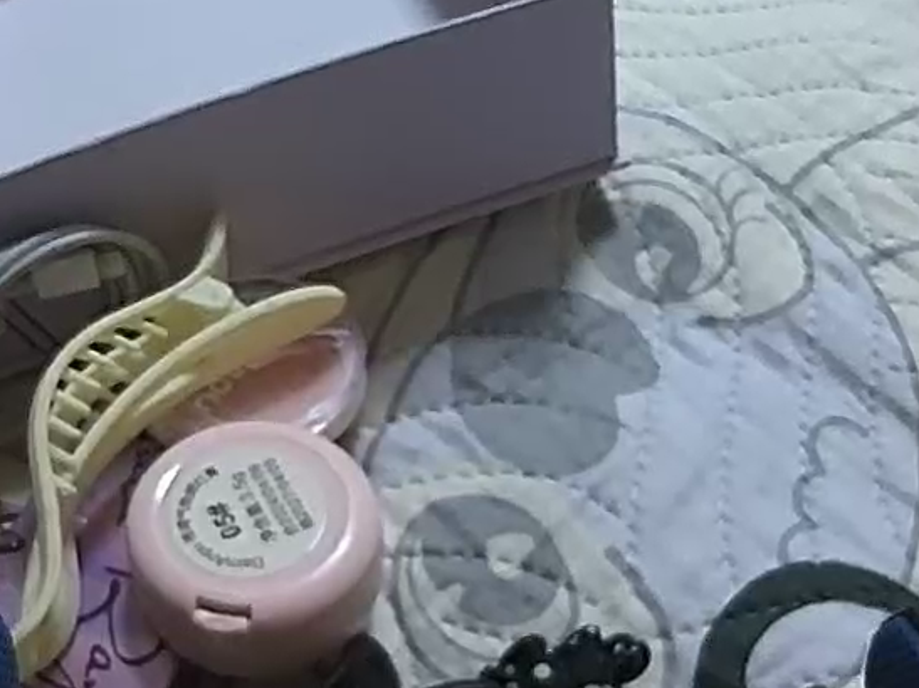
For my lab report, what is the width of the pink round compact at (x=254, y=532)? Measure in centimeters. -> 5
